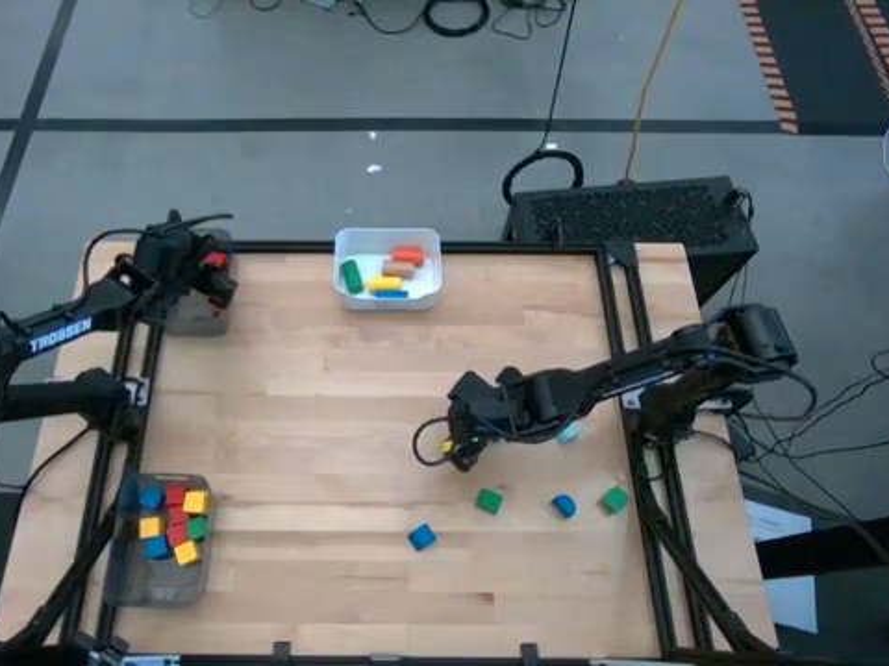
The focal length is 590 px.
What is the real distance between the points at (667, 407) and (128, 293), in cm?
80.4
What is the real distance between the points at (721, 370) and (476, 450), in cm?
35.6
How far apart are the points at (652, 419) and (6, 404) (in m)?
0.91
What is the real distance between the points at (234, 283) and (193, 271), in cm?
6.8
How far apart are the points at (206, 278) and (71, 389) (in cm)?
27.8
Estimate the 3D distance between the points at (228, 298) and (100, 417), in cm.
27.2
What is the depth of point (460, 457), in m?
0.89
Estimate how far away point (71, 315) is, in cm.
77.4
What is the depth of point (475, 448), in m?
0.90
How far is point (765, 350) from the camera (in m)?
0.66
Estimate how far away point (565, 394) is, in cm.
74.3
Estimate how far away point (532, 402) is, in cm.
76.8
